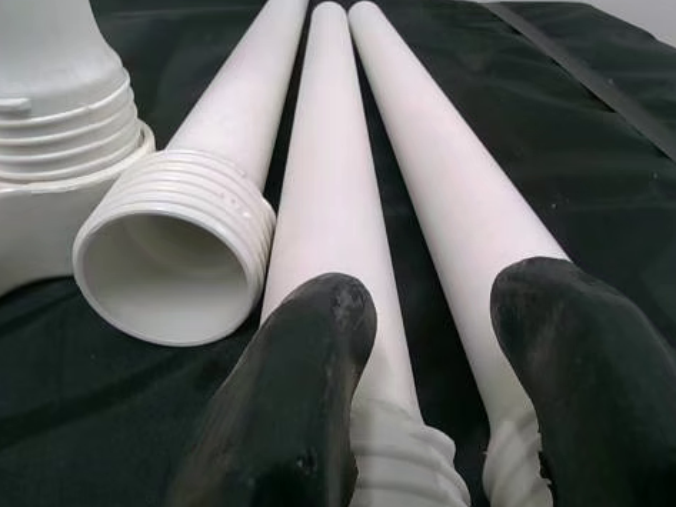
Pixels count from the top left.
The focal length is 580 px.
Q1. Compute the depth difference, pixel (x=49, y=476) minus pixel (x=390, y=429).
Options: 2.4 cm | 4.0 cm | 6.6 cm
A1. 4.0 cm

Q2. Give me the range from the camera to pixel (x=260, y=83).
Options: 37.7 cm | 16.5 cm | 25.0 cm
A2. 25.0 cm

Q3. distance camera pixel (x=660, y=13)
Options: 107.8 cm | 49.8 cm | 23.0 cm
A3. 49.8 cm

